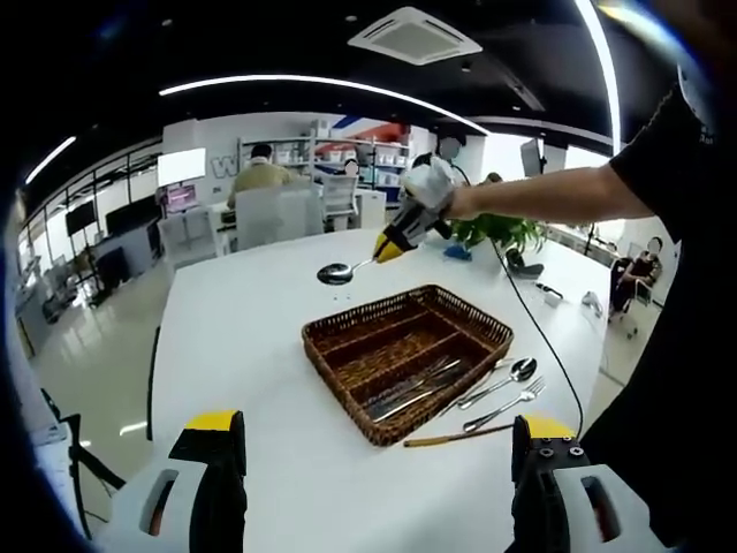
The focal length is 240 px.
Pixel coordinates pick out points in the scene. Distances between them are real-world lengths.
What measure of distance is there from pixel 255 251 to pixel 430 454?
0.953 meters

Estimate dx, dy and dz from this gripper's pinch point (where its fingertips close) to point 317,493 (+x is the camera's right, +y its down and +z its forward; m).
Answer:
(-0.076, 0.183, 0.093)

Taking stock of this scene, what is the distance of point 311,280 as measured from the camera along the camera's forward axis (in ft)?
2.287

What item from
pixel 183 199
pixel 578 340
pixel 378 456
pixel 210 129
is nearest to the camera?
pixel 378 456

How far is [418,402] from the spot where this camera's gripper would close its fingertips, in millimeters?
259

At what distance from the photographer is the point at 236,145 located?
3.108 m

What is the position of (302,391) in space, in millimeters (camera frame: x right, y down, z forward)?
(-130, 148, 361)

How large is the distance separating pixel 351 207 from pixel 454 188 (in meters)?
2.669

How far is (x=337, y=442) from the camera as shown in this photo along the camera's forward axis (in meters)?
0.287

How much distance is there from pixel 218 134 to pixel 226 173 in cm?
81.4

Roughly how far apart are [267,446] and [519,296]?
755mm

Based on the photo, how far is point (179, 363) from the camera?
356 millimetres

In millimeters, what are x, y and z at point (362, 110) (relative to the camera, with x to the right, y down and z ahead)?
(-414, -3834, 3808)

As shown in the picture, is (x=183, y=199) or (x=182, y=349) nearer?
(x=182, y=349)

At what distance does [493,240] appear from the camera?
0.801m

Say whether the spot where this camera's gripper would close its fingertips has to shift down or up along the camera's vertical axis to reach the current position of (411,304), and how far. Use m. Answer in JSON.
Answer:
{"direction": "up", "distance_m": 0.040}

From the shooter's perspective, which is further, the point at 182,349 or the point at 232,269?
the point at 232,269

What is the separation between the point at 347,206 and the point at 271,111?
2775mm

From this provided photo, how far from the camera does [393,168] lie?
481.2 cm

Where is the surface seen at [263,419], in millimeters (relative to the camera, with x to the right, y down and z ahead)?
(-178, 178, 299)

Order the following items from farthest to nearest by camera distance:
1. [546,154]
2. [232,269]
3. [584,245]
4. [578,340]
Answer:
1. [546,154]
2. [584,245]
3. [232,269]
4. [578,340]

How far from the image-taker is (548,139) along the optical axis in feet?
11.039

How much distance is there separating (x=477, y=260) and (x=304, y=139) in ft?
14.021

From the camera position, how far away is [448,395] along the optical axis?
0.332 meters

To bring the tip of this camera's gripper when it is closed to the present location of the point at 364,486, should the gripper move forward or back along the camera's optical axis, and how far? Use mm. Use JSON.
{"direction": "forward", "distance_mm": 111}

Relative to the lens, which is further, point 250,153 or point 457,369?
point 250,153

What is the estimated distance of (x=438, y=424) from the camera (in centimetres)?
32.4
